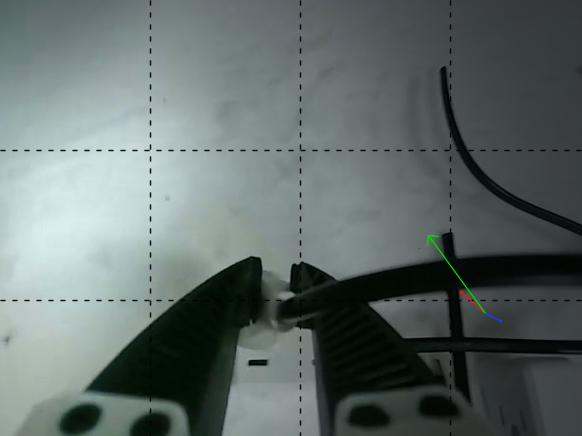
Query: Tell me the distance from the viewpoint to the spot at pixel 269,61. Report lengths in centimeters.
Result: 21.3 centimetres
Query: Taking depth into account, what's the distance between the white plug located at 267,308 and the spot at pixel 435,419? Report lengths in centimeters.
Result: 6.1 centimetres
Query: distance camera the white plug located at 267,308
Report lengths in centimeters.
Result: 12.5 centimetres
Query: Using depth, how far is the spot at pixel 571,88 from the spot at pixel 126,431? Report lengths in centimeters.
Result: 26.2 centimetres
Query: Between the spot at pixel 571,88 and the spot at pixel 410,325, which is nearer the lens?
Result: The spot at pixel 410,325
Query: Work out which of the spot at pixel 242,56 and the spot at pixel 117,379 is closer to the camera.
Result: The spot at pixel 117,379
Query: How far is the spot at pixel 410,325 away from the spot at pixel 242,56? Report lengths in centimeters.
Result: 14.7 centimetres
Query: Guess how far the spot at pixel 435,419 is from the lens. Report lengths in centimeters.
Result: 7.3 centimetres
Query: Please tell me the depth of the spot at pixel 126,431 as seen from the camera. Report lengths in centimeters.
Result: 6.9 centimetres
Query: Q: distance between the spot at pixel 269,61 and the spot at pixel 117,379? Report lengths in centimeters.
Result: 17.0 centimetres
